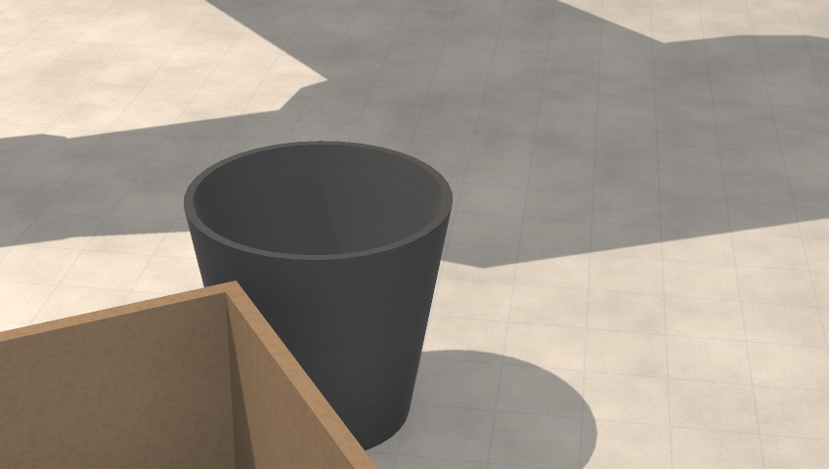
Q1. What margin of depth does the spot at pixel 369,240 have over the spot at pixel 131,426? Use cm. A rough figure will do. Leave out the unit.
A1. 8

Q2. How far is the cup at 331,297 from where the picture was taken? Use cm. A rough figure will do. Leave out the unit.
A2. 43

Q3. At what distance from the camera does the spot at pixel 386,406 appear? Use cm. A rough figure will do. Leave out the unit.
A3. 47

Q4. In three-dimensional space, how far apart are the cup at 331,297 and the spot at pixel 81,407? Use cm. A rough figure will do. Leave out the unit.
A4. 8

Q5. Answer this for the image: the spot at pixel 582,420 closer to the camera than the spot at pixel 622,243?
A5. yes

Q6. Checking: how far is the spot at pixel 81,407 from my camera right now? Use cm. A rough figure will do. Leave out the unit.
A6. 42

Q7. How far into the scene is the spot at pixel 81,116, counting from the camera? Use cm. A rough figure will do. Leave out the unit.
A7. 73

